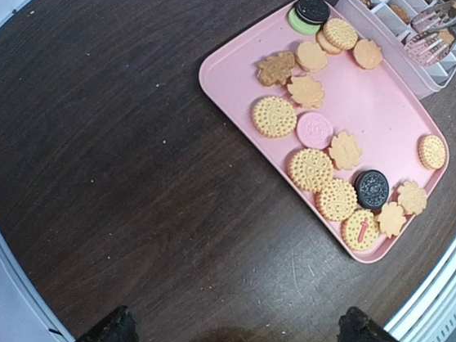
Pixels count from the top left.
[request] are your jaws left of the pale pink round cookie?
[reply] Yes
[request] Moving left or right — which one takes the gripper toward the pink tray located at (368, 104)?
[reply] right
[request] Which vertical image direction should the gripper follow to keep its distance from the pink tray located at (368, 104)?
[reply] down
